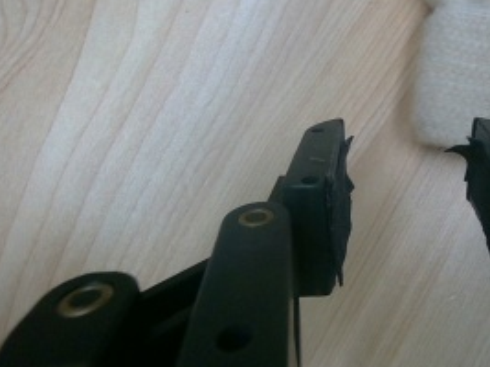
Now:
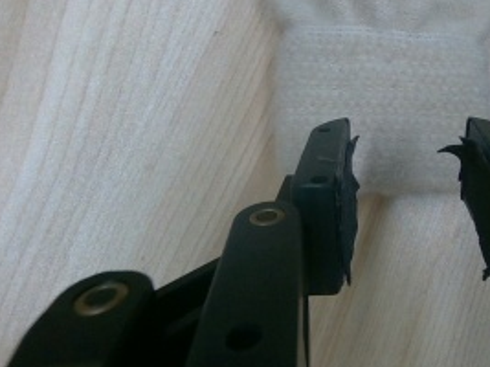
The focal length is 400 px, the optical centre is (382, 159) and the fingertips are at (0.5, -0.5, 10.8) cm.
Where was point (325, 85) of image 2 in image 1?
[465, 57]
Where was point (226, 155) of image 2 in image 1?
[365, 105]
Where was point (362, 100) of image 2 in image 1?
out of view
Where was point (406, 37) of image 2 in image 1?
out of view
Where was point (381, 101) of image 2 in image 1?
out of view
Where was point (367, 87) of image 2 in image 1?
out of view
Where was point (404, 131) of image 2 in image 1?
out of view
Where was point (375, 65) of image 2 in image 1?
out of view
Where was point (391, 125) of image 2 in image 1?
out of view
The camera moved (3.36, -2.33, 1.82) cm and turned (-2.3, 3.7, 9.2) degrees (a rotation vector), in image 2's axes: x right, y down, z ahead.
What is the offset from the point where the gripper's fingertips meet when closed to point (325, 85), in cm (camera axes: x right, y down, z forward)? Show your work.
In image 1: (465, 57)
Lens distortion: small
Corrected for the turn = (465, 57) rotated by (2.3, -3.7, -9.2) degrees = (421, 31)
Disparity in x = 421 - 325 = 96 px
Pixels from centre = 421 - 382 = 39 px
Depth = (focal length × move right - pixels from centre × move ahead) / disparity = (400 × 3.36 - 39 × 1.82) / 96 = (1344 - 70.98) / 96 = 1273.02 / 96 = 13.3 cm
Right of the camera = (x - centre x) × depth / focal length = (325 - 382) × 13.3 / 400 = -1.9 cm
Down from the camera = (y - centre y) × depth / focal length = (85 - 159) × 13.3 / 400 = -2.5 cm
Offset = (right, down, depth) - fingertips = (-1.9, -2.5, 13.3) - (0.5, -0.5, 10.8) = (-2.4, -2.0, 2.5) cm
Would the fingertips close on that exact spot? no
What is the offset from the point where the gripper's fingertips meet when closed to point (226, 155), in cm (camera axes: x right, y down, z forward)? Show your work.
In image 1: (365, 105)
Lens distortion: small
Corrected for the turn = (365, 105) rotated by (2.3, -3.7, -9.2) degrees = (329, 94)
Disparity in x = 329 - 226 = 103 px
Pixels from centre = 329 - 382 = -53 px
Depth = (focal length × move right - pixels from centre × move ahead) / disparity = (400 × 3.36 - (-53) × 1.82) / 103 = (1344 - (-96.46)) / 103 = 1440.46 / 103 = 14.0 cm
Right of the camera = (x - centre x) × depth / focal length = (226 - 382) × 14.0 / 400 = -5.5 cm
Down from the camera = (y - centre y) × depth / focal length = (155 - 159) × 14.0 / 400 = -0.1 cm
Offset = (right, down, depth) - fingertips = (-5.5, -0.1, 14.0) - (0.5, -0.5, 10.8) = (-6.0, 0.4, 3.2) cm
Would the fingertips close on that exact spot? no
